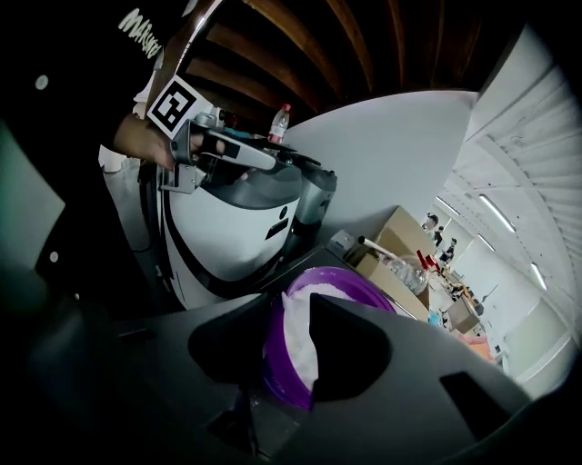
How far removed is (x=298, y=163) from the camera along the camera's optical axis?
2.938 ft

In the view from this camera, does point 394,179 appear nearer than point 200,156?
No

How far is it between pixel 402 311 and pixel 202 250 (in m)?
0.700

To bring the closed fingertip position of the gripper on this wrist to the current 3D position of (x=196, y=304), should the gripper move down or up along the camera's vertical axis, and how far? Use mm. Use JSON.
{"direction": "down", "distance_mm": 296}

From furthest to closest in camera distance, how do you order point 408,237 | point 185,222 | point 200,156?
point 408,237
point 185,222
point 200,156

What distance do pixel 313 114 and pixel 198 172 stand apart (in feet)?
5.061

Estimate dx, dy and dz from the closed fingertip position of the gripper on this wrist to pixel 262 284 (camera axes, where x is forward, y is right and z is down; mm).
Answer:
(208, -64, 83)

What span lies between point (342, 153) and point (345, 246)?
2.920 ft

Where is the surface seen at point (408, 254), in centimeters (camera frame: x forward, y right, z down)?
(94.5, 98.9, 22.3)

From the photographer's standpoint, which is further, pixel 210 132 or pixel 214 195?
pixel 214 195

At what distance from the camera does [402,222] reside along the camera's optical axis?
987 millimetres

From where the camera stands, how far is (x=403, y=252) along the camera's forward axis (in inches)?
38.02

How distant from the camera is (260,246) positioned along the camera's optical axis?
0.465m

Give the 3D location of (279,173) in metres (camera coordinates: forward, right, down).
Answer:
(0.369, -0.034, -0.153)

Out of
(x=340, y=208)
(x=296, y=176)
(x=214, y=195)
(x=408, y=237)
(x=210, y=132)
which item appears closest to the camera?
(x=210, y=132)

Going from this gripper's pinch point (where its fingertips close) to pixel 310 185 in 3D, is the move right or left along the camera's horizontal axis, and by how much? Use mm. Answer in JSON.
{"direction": "right", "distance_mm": 132}

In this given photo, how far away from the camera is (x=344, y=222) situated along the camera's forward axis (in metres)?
1.362

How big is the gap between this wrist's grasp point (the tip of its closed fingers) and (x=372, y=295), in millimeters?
145

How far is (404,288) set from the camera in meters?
0.544

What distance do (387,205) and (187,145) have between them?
54.95 inches

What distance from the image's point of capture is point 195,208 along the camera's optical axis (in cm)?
30.9

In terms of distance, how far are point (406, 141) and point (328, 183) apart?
2.710 ft

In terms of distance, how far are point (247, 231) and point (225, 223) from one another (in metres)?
0.068

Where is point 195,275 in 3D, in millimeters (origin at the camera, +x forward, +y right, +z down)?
(409, -338, 165)

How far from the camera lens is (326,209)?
1.197m

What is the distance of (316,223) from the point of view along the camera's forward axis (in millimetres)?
1183
